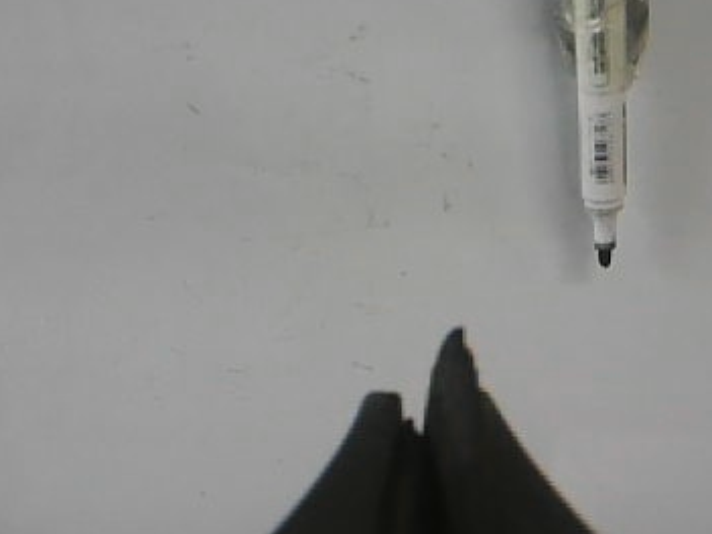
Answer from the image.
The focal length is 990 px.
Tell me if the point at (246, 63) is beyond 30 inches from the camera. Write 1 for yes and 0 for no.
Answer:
0
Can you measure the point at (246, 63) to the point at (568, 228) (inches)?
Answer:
About 4.9 inches.
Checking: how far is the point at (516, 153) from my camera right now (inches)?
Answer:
About 13.2 inches.
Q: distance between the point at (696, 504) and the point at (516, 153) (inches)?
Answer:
About 6.2 inches.
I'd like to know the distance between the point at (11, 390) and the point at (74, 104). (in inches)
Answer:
About 4.6 inches.
